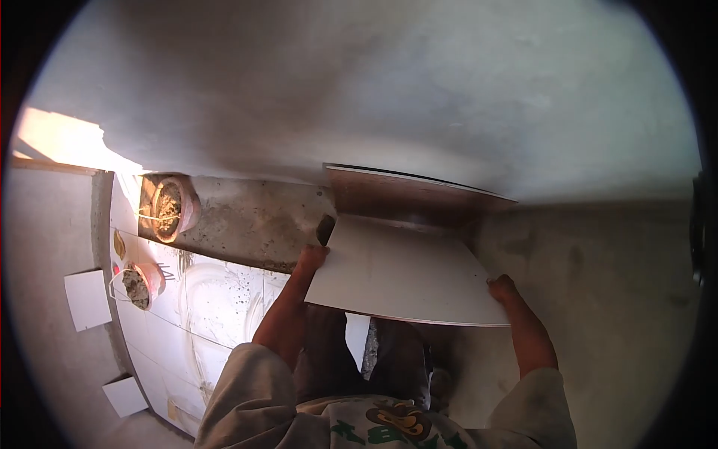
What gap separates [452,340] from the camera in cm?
104.7

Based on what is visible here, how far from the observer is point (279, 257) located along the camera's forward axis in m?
1.01

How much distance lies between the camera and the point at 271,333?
342mm

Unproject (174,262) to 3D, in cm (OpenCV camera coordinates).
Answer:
(-104.0, 18.4, 98.1)

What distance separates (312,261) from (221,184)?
0.83 m

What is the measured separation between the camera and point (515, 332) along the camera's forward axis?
0.36 meters

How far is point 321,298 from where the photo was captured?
414 mm

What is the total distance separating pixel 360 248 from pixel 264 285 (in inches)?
23.24

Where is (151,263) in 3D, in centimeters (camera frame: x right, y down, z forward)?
(-123.2, 20.2, 93.9)

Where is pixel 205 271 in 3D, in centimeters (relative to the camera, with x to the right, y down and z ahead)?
(-79.2, 21.5, 98.4)

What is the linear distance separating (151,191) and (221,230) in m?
0.69

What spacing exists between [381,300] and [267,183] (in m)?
0.80

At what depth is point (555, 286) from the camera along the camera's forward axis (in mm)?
450

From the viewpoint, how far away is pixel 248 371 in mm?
224

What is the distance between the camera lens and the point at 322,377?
483 mm

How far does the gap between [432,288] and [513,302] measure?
0.21 m

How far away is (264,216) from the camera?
0.99m
